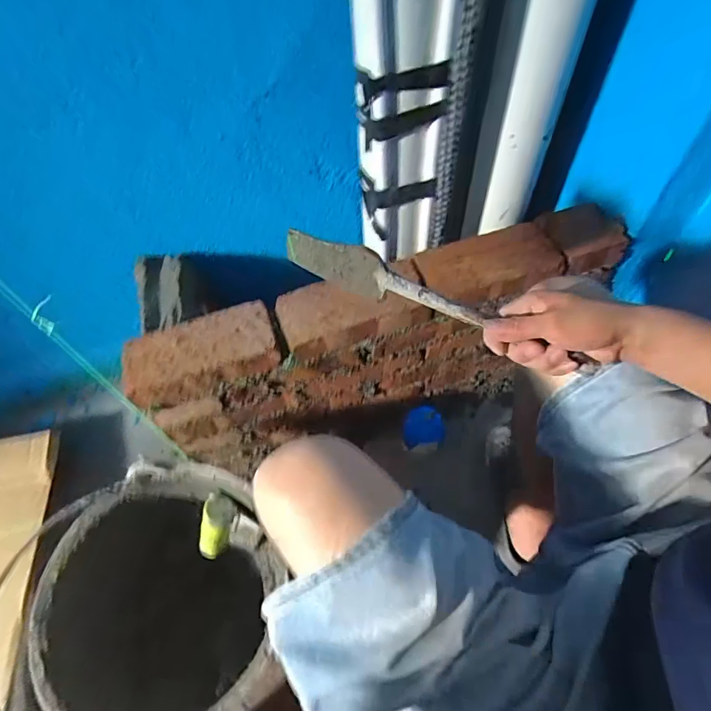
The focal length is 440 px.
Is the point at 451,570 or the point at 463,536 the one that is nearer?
the point at 451,570

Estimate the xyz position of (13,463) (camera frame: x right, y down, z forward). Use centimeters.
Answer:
(-65.2, 20.6, 83.7)

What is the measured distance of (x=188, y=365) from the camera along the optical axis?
605 millimetres

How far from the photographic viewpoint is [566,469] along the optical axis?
1.568 ft

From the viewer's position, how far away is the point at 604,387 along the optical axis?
18.51 inches

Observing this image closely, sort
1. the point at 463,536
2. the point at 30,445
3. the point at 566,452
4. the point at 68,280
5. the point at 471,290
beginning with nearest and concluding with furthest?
1. the point at 463,536
2. the point at 566,452
3. the point at 471,290
4. the point at 68,280
5. the point at 30,445

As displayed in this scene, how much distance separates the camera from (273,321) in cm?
64.4

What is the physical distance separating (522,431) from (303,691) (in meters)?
0.51

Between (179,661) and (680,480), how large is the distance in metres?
0.73

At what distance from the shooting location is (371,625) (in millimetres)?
330

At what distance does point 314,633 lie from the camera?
0.34 meters

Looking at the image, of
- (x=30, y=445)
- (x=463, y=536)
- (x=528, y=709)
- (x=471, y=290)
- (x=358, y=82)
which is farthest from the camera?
(x=30, y=445)

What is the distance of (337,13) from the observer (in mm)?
459

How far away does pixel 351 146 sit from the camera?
72.7 cm

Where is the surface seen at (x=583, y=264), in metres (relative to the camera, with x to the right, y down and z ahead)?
(0.366, -0.145, 0.705)

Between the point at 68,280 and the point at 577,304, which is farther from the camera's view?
the point at 68,280

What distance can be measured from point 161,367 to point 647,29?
84.2 cm

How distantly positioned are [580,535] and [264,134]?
2.246 feet

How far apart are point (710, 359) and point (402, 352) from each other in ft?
1.36

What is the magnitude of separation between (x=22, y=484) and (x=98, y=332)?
31.4 cm

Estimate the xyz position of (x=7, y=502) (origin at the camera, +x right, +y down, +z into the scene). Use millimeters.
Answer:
(-633, 267, 798)

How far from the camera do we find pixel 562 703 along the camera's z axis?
1.048 ft

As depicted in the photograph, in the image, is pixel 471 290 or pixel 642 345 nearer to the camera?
pixel 642 345
